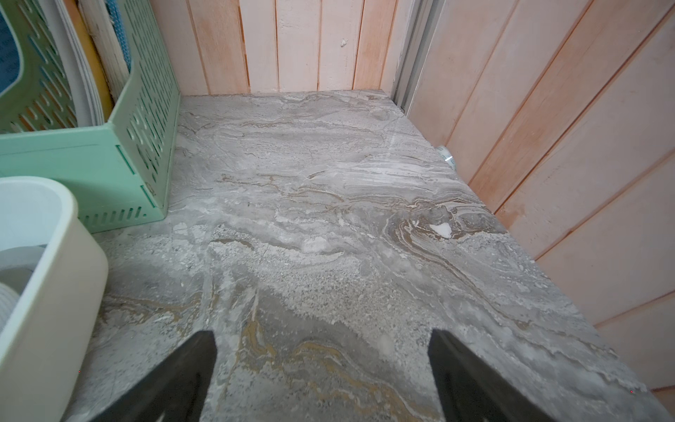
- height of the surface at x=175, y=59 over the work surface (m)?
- Approximately 0.048m
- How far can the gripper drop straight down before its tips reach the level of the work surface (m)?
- Approximately 0.079m
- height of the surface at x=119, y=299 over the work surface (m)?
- Approximately 0.000m
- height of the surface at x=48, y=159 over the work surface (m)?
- Approximately 0.073m
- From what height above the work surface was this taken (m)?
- Approximately 0.182m
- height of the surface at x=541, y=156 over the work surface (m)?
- Approximately 0.047m
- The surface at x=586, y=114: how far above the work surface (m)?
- Approximately 0.095m
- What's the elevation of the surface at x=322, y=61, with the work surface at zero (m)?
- Approximately 0.046m
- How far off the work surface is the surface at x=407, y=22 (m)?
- Approximately 0.104m
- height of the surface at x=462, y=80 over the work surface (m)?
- Approximately 0.066m
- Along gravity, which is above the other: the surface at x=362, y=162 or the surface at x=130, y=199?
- The surface at x=130, y=199
